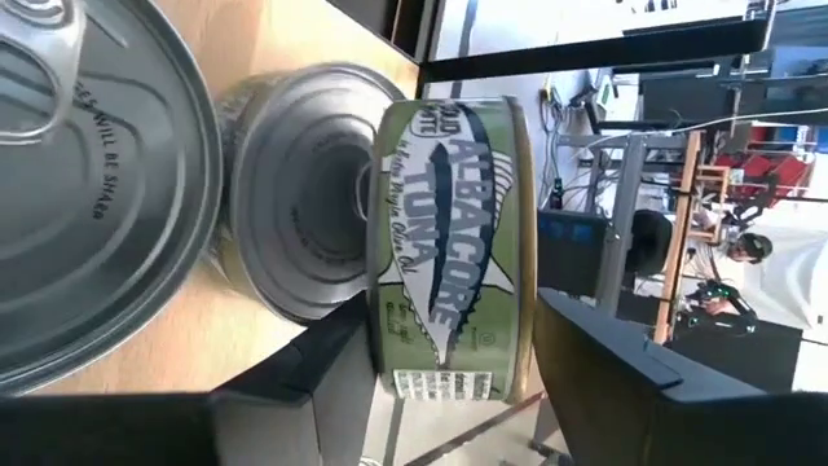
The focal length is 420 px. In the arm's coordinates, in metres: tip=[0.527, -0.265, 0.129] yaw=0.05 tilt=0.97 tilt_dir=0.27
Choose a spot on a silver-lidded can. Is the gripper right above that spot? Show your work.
Silver-lidded can: pixel (291, 194)
Spot straight below the gripper: (355, 281)
Offset right in the image ≈ -0.025 m
Offset up in the image ≈ 0.029 m
Image right, in the arm's axes = (cos(yaw), sin(yaw)) = (cos(0.05), sin(0.05)) = (0.999, 0.050)
Image up, in the arm's axes = (-sin(yaw), cos(yaw)) = (-0.050, 0.999)
Move = offset right × image right + offset up × image up = -0.025 × (0.999, 0.050) + 0.029 × (-0.050, 0.999) = (-0.026, 0.028) m
New position = tip + move = (0.527, -0.265) + (-0.026, 0.028) = (0.501, -0.237) m
Distance to move = √((-0.026)² + 0.028²) = 0.038 m
Lined up (within 0.02 m)? 0.038 ≥ 0.02, so no
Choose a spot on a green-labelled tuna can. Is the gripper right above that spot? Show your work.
Green-labelled tuna can: pixel (445, 233)
Spot straight below the gripper: (355, 281)
Offset right in the image ≈ -0.016 m, ignoring height (the point only appears right of the landing spot because of the viewpoint)
Offset up in the image ≈ 0.022 m
Image right, in the arm's axes = (cos(yaw), sin(yaw)) = (cos(0.05), sin(0.05)) = (0.999, 0.050)
Image up, in the arm's axes = (-sin(yaw), cos(yaw)) = (-0.050, 0.999)
Move = offset right × image right + offset up × image up = -0.016 × (0.999, 0.050) + 0.022 × (-0.050, 0.999) = (-0.017, 0.021) m
New position = tip + move = (0.527, -0.265) + (-0.017, 0.021) = (0.510, -0.244) m
Distance to move = √((-0.017)² + 0.021²) = 0.027 m
Lined up (within 0.02 m)? 0.027 ≥ 0.02, so no
